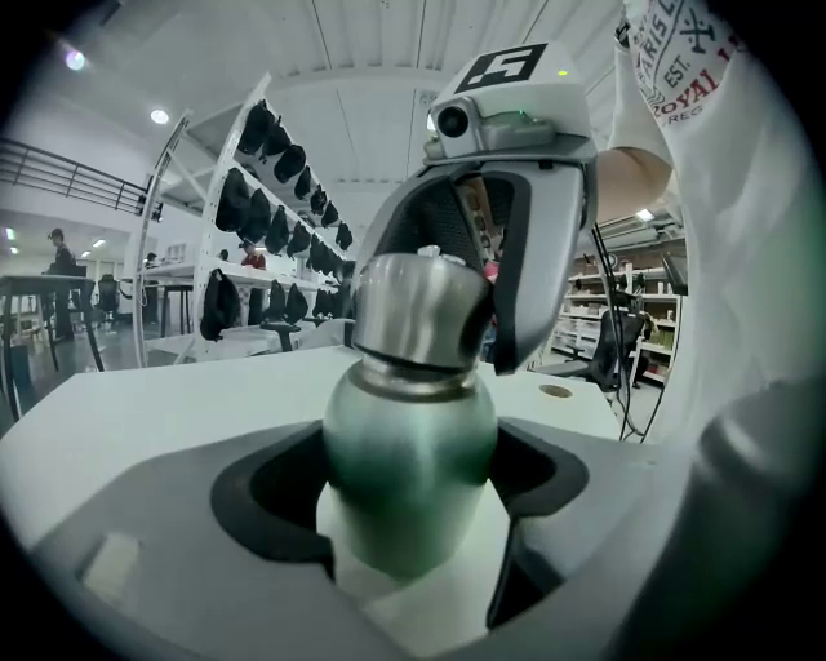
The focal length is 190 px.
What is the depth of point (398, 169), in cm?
254.9
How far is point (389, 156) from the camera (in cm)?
225.2
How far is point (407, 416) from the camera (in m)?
0.07
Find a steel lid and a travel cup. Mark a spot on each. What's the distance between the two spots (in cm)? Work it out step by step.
Steel lid: pixel (416, 306), depth ~ 5.8 cm
Travel cup: pixel (407, 465), depth ~ 6.3 cm
Difference in the image plane ~ 5.7 cm
Depth difference = 6.3 - 5.8 = 0.5 cm
Distance = sqrt(difference in the image plane**2 + depth difference**2) = sqrt(5.7**2 + 0.5**2) = 5.7 cm
